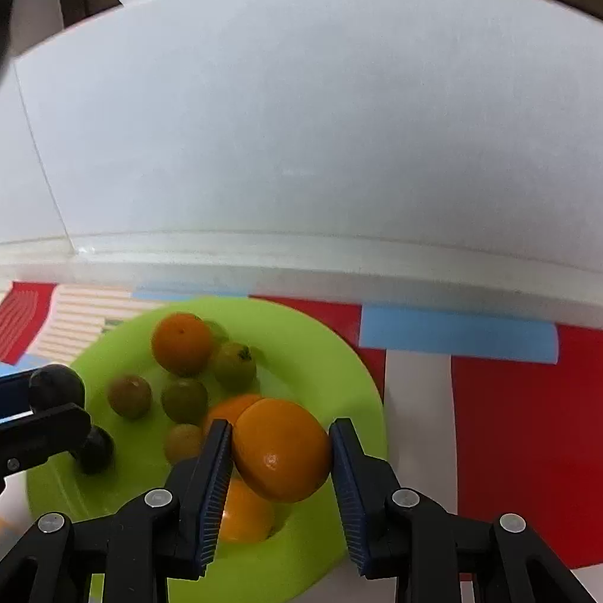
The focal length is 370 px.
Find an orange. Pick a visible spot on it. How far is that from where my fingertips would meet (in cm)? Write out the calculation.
Where the fingertips would meet: pixel (283, 431), depth ≈ 12.9 cm
Orange: pixel (280, 446), depth ≈ 10.3 cm
Ahead = object depth − fingertip depth = 10.3 − 12.9 = -2.6 cm
Right of the fingertips ≈ -0.1 cm
Down from the fingertips ≈ -0.3 cm
Distance = √(ahead² + right² + down²) = √((-2.6)² + (-0.1)² + (-0.3)²) = 2.6 cm
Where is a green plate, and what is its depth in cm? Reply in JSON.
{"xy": [306, 366], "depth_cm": 22.5}
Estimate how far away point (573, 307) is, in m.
0.213
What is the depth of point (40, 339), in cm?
28.5
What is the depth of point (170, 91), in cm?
19.3
